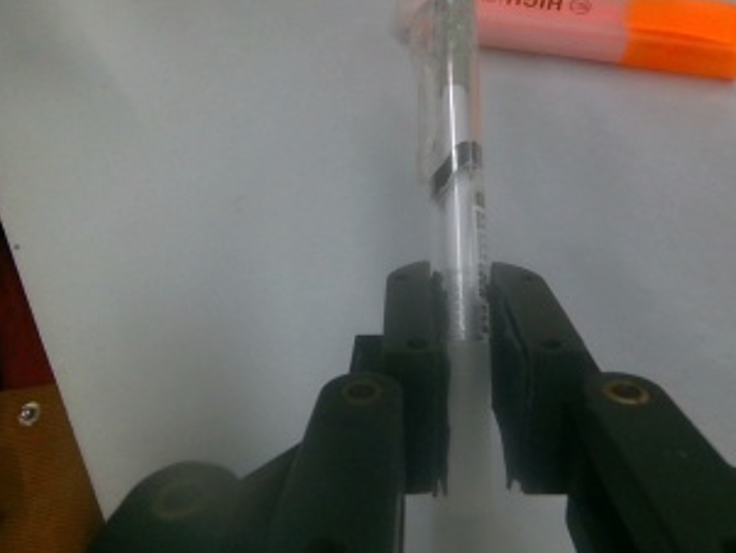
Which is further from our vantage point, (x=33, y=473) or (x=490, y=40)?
(x=33, y=473)

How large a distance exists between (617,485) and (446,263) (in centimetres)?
4.4

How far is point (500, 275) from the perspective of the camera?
3.68 inches

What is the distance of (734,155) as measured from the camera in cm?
16.0

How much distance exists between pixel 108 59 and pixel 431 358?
0.210 meters

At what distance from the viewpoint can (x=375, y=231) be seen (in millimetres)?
174

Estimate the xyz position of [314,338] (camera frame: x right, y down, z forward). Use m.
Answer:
(-0.016, 0.019, 0.166)

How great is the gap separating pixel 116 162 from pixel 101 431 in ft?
0.315

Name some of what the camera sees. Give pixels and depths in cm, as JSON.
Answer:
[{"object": "pen", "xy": [453, 165], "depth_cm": 9.1}]

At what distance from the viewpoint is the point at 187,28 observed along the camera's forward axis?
0.220 meters

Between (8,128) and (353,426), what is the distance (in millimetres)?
221

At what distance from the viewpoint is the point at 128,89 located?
214 millimetres

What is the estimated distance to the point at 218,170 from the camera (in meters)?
0.194

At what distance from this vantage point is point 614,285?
0.154 meters

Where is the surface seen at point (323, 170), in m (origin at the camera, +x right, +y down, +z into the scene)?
(-0.015, -0.037, 0.186)

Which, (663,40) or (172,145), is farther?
(172,145)

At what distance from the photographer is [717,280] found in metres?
0.149

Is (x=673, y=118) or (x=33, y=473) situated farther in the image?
(x=33, y=473)
